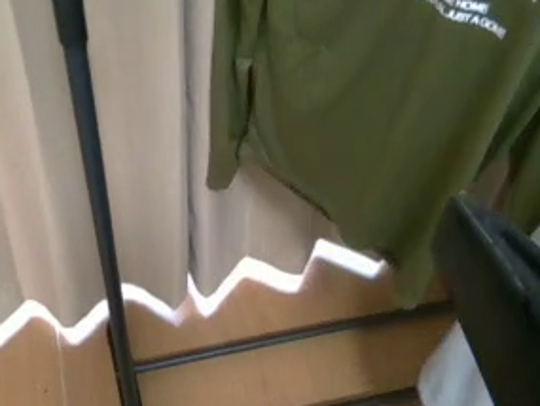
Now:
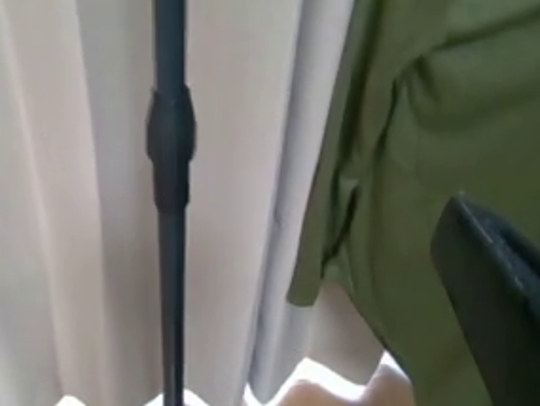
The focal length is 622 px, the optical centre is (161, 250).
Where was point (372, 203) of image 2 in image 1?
[268, 76]
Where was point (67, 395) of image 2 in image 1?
[28, 299]
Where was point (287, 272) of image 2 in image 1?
[212, 151]
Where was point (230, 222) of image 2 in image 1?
[155, 105]
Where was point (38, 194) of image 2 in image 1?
out of view
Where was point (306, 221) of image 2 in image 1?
[220, 95]
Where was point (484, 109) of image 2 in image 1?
out of view
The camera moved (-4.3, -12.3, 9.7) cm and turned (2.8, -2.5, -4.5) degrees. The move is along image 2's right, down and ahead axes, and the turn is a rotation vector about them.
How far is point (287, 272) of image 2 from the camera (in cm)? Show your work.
Same point in image 1: (212, 151)
Lens distortion: small
Without the rotation = (212, 151) rotated by (-2.8, 2.5, 4.5) degrees = (245, 187)
Parallax in y = 187 - 272 = -85 px
Pixels from centre = 187 - 250 = -63 px
Depth = (focal length * move down - pixels from centre * move ahead) / parallax = (622 * (-12.3) - (-63) * 9.7) / (-85) = (-7650.6 - (-611.1)) / (-85) = -7039.5 / (-85) = 82.8 cm
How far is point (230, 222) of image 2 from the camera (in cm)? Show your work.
Same point in image 1: (155, 105)
Lens distortion: small
Without the rotation = (155, 105) rotated by (-2.8, 2.5, 4.5) degrees = (192, 138)
Parallax in y = 138 - 222 = -84 px
Pixels from centre = 138 - 250 = -112 px
Depth = (focal length * move down - pixels from centre * move ahead) / parallax = (622 * (-12.3) - (-112) * 9.7) / (-84) = (-7650.6 - (-1086.4)) / (-84) = -6564.2 / (-84) = 78.1 cm
